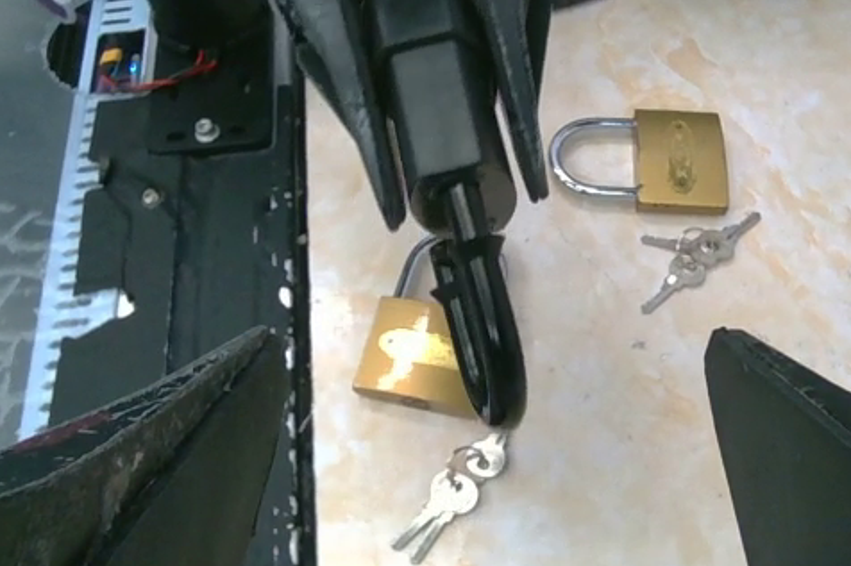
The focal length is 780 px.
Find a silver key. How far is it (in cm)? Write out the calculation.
Position in the image: (451, 491)
Edge pixels: (411, 561), (464, 477)
Size in the image = sqrt((464 - 411)**2 + (561 - 477)**2) = 99 px
Real size ~ 4.3 cm
Depth = focal length * real size / size in the image = 780 * 4.3 / 99 = 33.9 cm
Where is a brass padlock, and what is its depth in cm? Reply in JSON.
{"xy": [682, 186], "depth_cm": 43.0}
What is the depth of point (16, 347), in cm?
38.1
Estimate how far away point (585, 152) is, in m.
0.46
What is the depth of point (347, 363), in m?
0.39
